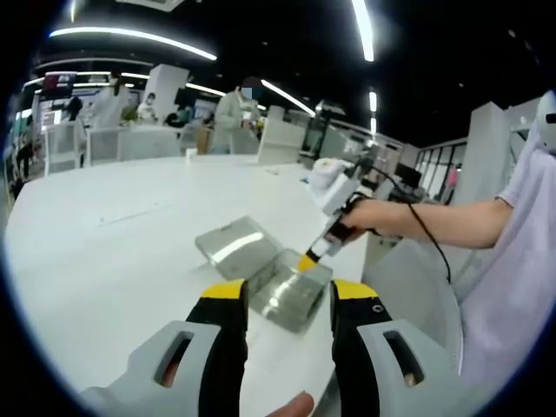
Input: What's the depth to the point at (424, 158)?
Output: roughly 5.07 meters
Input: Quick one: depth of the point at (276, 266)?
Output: roughly 0.38 meters
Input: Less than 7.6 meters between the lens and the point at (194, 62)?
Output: yes
